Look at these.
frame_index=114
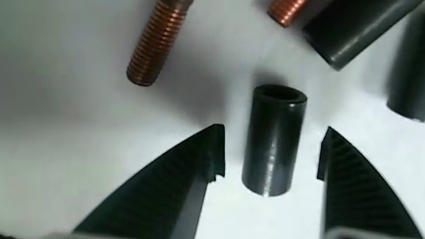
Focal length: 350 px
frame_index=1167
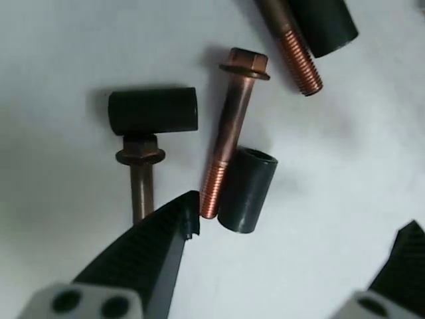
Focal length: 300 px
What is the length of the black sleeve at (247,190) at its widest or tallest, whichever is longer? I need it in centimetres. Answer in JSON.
{"result_cm": 3.7}
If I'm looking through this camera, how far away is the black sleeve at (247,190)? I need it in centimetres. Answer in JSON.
{"result_cm": 12.8}
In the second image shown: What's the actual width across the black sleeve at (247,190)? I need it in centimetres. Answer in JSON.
{"result_cm": 1.8}
